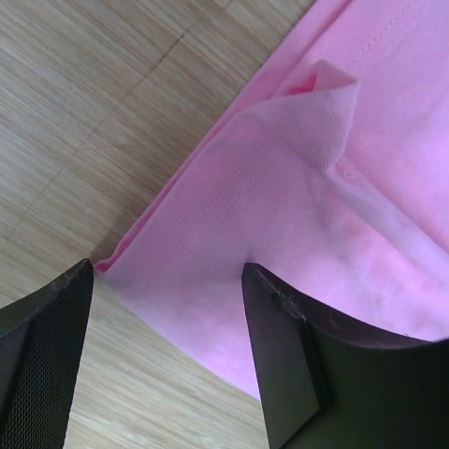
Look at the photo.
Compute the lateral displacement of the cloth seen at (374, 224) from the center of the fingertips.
Roughly 79 millimetres to the right.

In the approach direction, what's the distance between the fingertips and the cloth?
About 8 millimetres.

